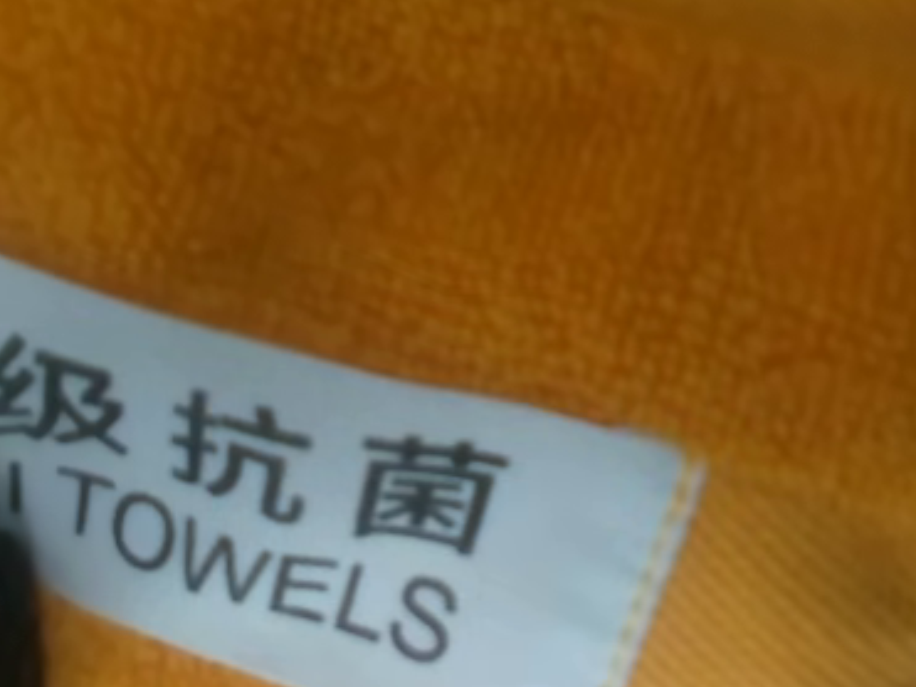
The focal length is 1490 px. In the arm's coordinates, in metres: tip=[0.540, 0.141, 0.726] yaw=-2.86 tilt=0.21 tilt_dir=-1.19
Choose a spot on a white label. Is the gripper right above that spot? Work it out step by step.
White label: pixel (156, 505)
Going straight down, the gripper lands at: (504, 579)
Offset right in the picture ≈ -0.024 m
Offset up in the picture ≈ 0.014 m
Picture right, in the arm's axes = (cos(yaw), sin(yaw)) = (cos(-2.86), sin(-2.86)) = (-0.961, -0.278)
Picture up, in the arm's axes = (-sin(yaw), cos(yaw)) = (0.278, -0.961)
Move = offset right × picture right + offset up × picture up = -0.024 × (-0.961, -0.278) + 0.014 × (0.278, -0.961) = (0.027, -0.007) m
Target = tip + move = (0.540, 0.141) + (0.027, -0.007) = (0.567, 0.134) m
Distance to move = √(0.027² + (-0.007)²) = 0.028 m
Lined up (within 0.02 m)? 0.028 ≥ 0.02, so no
